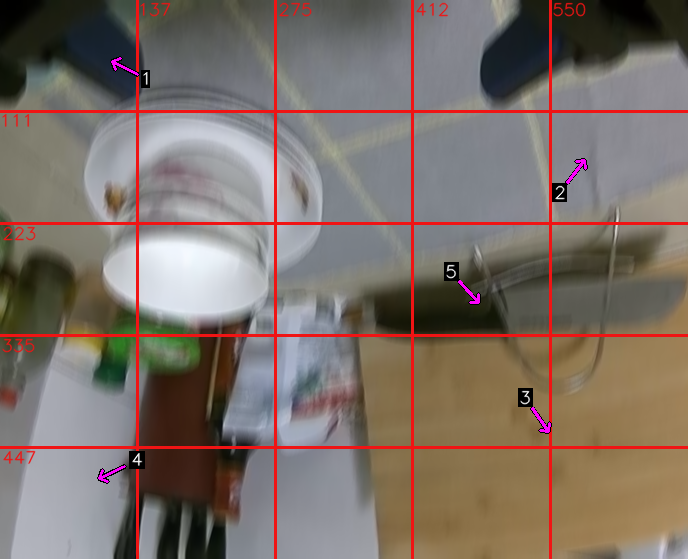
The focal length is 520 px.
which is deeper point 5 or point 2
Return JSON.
{"estimate": "point 5"}
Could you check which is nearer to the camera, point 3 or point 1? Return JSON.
{"estimate": "point 1"}
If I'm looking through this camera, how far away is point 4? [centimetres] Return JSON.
{"estimate_cm": 53.7}
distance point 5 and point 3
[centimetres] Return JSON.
{"estimate_cm": 13.7}
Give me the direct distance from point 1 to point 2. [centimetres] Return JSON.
{"estimate_cm": 36.4}
